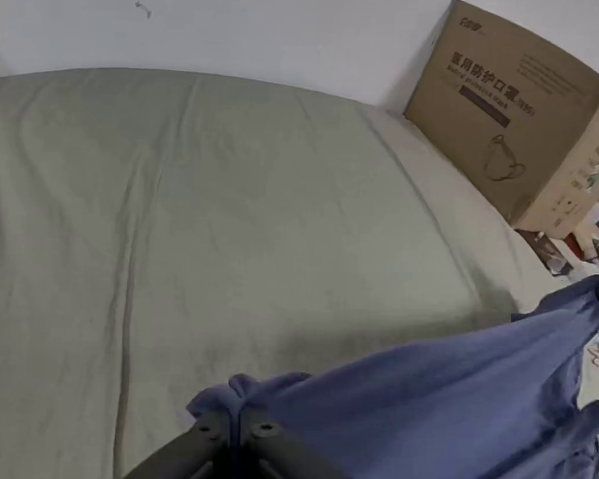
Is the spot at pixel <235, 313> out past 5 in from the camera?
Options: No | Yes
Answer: Yes
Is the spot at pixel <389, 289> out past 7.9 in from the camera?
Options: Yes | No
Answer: Yes
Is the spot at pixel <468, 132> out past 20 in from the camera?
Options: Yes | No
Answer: Yes
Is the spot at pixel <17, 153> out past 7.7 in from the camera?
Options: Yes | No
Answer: Yes
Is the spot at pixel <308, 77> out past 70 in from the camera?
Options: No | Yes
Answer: No
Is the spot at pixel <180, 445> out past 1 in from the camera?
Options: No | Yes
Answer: Yes
